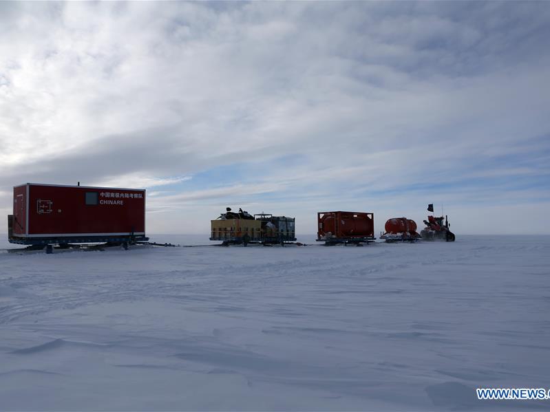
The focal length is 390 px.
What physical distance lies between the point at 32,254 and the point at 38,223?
1.74 metres

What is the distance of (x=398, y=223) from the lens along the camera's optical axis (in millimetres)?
43125

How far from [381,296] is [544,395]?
4.50 m

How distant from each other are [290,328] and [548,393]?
2.93m

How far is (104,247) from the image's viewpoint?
23696mm

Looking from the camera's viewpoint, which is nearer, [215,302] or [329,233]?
[215,302]

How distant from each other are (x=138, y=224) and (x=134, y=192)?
199 cm

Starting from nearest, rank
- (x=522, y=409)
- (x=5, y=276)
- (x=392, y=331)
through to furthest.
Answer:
(x=522, y=409), (x=392, y=331), (x=5, y=276)

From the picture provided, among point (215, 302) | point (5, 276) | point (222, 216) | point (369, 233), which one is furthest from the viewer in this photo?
point (369, 233)

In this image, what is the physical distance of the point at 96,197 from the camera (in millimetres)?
22540

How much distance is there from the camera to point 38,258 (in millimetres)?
17712

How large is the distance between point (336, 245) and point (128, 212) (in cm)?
1930

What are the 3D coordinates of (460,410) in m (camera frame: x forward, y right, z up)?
(3.15, 1.50, -1.66)

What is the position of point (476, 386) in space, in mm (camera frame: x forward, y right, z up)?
(3548, 1843, -1646)

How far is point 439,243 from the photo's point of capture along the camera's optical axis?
3818cm

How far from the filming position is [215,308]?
6717 mm

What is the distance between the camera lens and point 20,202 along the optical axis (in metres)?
20.8

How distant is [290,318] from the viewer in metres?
5.98

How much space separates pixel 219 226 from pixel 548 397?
90.0 feet

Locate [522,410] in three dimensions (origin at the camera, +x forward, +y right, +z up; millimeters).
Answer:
(3200, 2036, -1683)

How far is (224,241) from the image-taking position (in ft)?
97.0

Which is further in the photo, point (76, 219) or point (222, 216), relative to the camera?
point (222, 216)
